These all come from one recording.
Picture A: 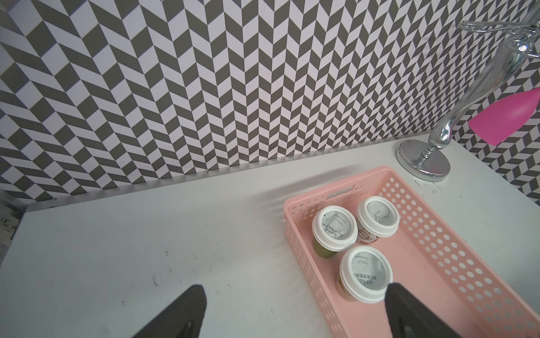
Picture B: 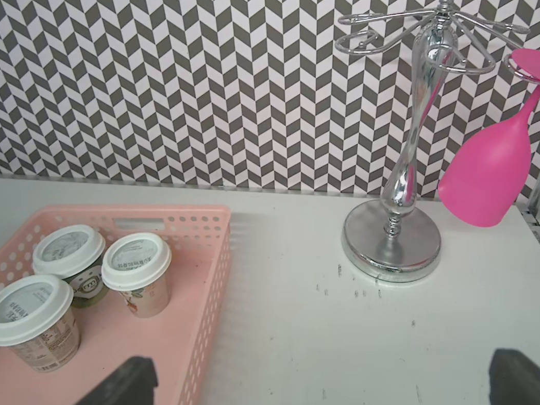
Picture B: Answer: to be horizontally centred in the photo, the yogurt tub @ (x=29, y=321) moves right.
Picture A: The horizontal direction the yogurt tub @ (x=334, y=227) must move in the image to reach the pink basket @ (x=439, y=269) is right.
